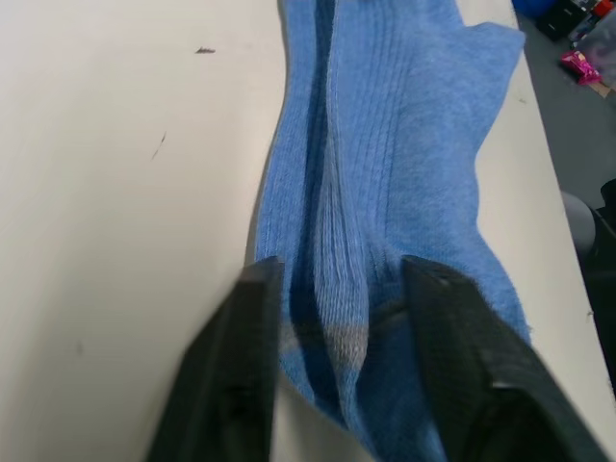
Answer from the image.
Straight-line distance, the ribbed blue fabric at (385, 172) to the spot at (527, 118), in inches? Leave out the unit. 4.6
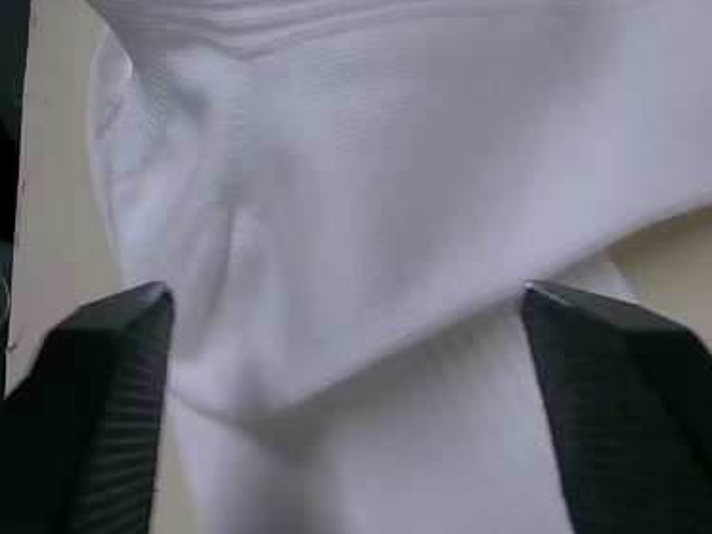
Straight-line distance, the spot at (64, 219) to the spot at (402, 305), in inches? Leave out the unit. 3.0
